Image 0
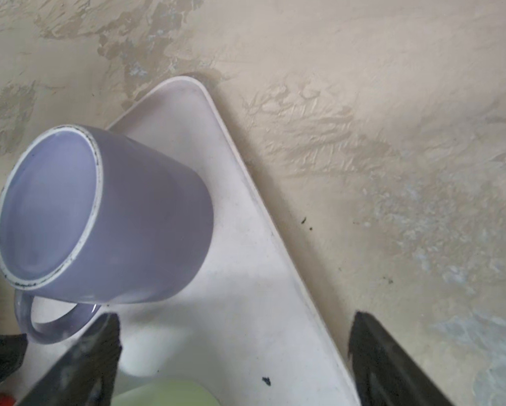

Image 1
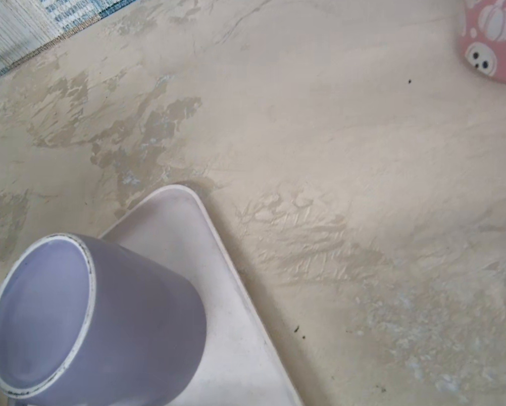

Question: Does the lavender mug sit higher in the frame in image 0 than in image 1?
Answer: yes

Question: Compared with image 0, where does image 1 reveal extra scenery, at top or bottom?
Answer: top

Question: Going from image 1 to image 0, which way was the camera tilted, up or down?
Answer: down

